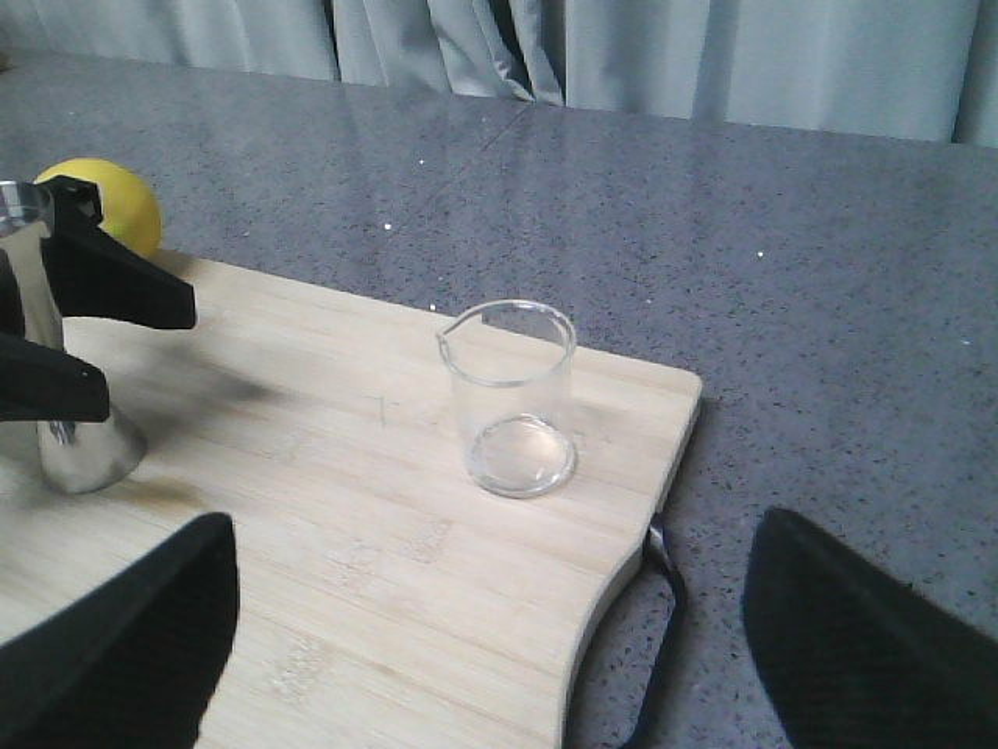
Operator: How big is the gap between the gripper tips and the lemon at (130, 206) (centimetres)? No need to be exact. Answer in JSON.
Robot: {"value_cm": 36}
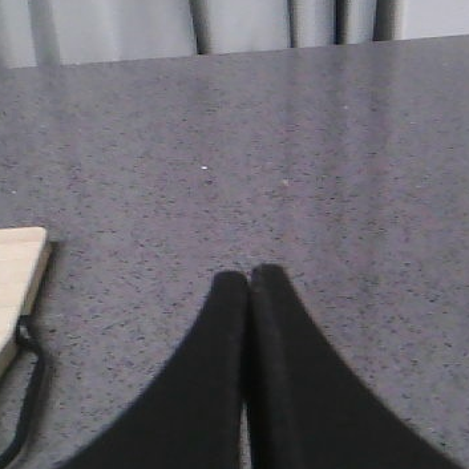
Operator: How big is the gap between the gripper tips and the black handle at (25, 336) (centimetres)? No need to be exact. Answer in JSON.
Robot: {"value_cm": 31}
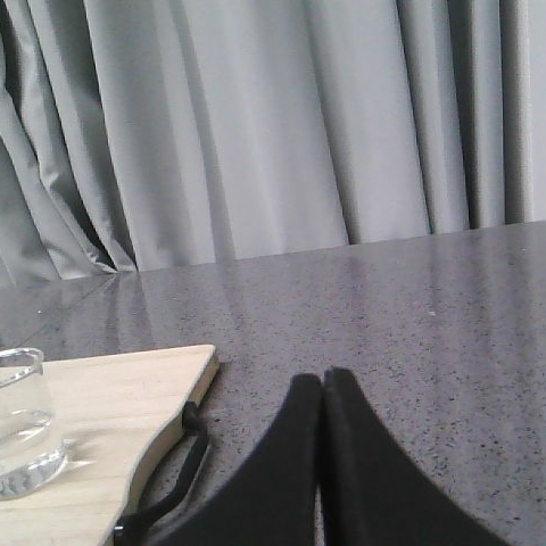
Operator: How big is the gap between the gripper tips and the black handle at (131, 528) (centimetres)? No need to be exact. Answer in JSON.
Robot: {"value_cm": 18}
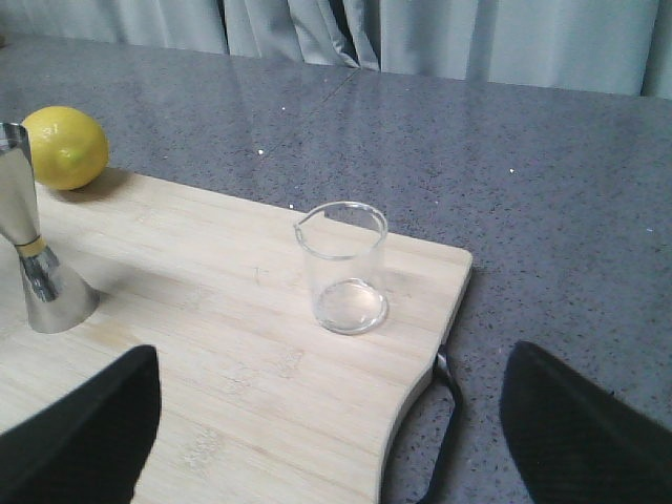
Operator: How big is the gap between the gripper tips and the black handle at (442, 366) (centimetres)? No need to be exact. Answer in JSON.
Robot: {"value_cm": 17}
